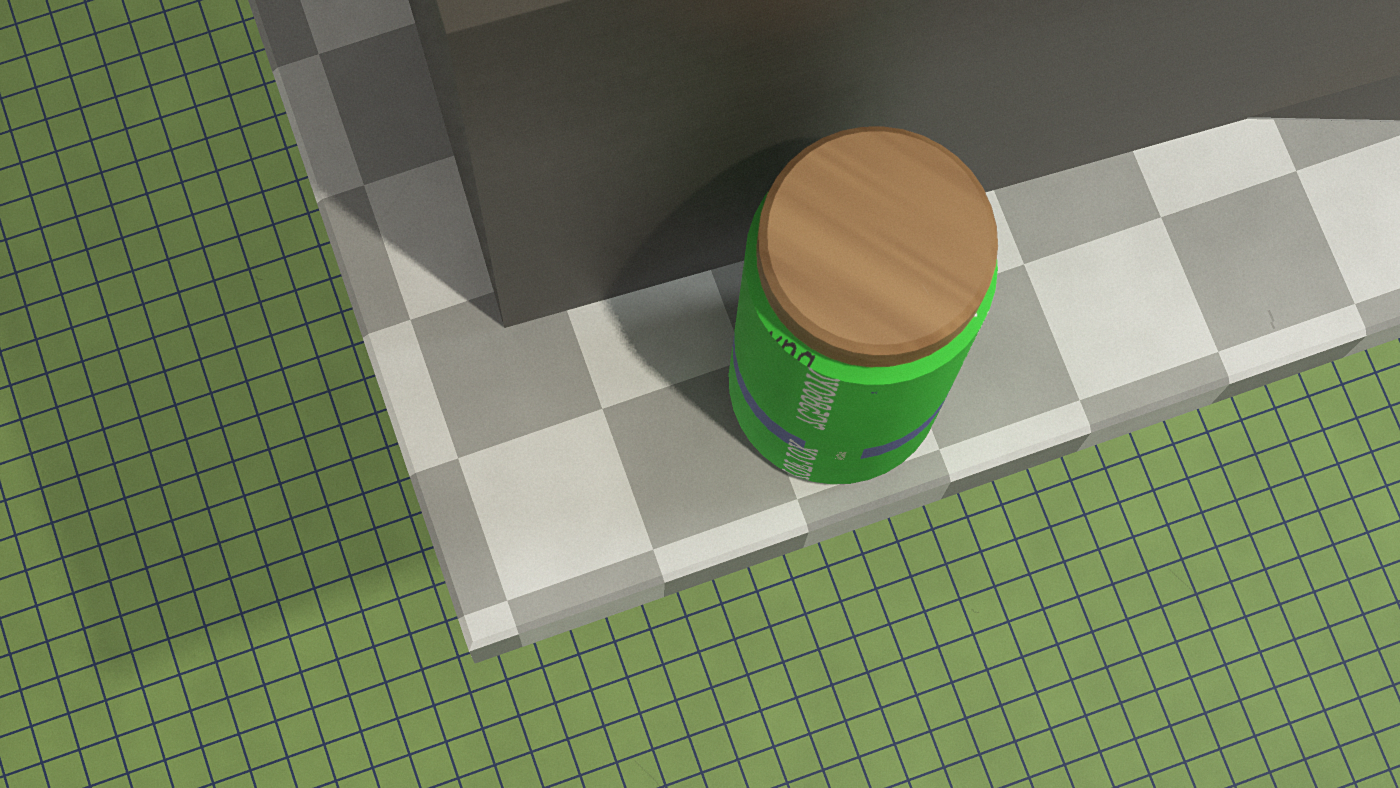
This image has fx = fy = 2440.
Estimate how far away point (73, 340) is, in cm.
167.9
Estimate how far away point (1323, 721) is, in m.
1.635
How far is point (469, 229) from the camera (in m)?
0.720
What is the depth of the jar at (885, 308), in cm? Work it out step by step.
Actual size ~ 5.9 cm
Opposite edges: (740, 289), (982, 322)
Size in the image = sqrt((982 - 740)**2 + (322 - 289)**2) = 244 px
Depth = focal length * actual size / size in the image = 2440 * 5.9 / 244 = 59.0 cm
